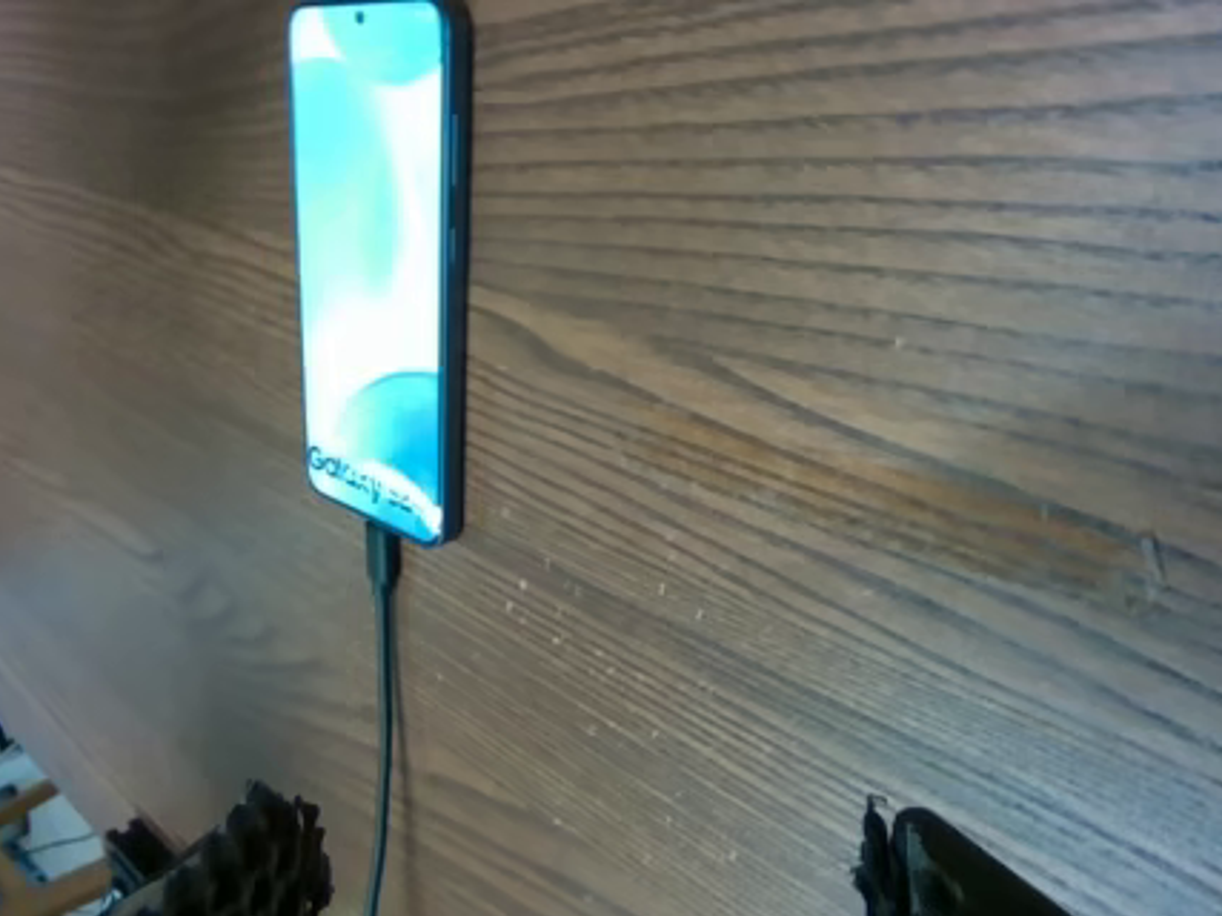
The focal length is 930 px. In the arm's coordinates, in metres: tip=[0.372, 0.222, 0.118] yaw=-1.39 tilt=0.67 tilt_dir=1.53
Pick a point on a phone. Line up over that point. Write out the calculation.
Phone: pixel (382, 47)
Where the gripper would land: (993, 544)
Gap right in the picture: about -0.175 m
Gap up in the picture: about 0.111 m
Picture right, in the arm's axes = (cos(yaw), sin(yaw)) = (cos(-1.39), sin(-1.39)) = (0.180, -0.984)
Picture up, in the arm's axes = (-sin(yaw), cos(yaw)) = (0.984, 0.180)
Move = gap right * picture right + gap up * picture up = -0.175 * (0.180, -0.984) + 0.111 * (0.984, 0.180) = (0.078, 0.192) m
Target = tip + move = (0.372, 0.222) + (0.078, 0.192) = (0.450, 0.414) m
Length of the move = sqrt(0.078^2 + 0.192^2) = 0.207 m
Lined up to begin with (within 0.02 m)? 0.207 >= 0.02, so no
